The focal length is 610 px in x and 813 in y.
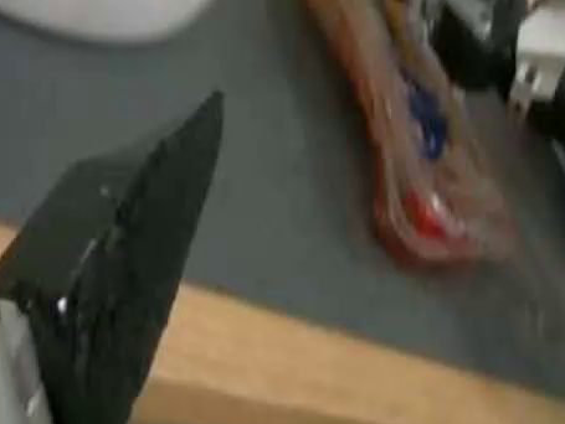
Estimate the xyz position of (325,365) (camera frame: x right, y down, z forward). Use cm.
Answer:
(2.0, 4.9, 26.5)

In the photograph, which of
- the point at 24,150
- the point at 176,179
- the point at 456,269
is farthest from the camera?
the point at 456,269

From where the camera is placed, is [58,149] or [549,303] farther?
[549,303]

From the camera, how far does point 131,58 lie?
275 millimetres

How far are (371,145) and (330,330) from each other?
0.118m

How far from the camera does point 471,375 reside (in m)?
0.322

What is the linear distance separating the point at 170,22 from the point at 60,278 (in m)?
0.203

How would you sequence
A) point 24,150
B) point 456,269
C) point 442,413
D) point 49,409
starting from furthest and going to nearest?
point 456,269, point 442,413, point 24,150, point 49,409

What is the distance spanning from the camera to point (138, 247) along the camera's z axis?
10.2cm

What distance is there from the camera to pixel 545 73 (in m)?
0.314

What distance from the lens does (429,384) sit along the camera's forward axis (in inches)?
11.73

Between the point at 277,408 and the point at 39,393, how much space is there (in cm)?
17.1

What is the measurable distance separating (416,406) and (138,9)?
0.182 m

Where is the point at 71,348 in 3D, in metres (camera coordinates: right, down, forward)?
(-0.026, 0.013, 0.085)

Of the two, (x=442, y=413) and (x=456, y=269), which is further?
(x=456, y=269)

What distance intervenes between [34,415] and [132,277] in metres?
0.023

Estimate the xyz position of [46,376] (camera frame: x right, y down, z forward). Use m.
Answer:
(-0.029, 0.015, 0.085)

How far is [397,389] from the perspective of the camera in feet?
0.935

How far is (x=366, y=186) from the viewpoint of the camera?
34.2 cm

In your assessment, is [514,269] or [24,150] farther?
[514,269]

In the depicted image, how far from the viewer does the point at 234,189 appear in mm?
278

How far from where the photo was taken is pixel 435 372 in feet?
1.001

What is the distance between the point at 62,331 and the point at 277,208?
0.207 m
